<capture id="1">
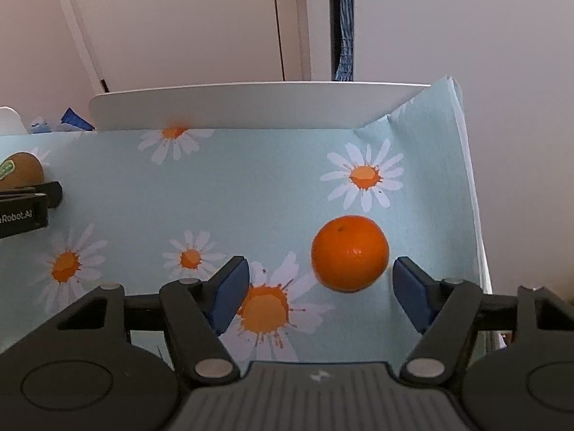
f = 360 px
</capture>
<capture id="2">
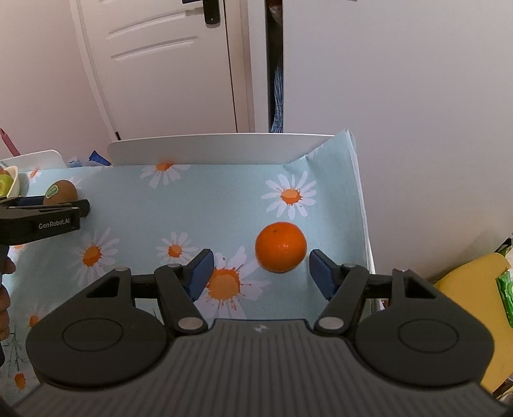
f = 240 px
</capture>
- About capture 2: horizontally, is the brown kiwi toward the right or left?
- left
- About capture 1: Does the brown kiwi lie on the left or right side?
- left
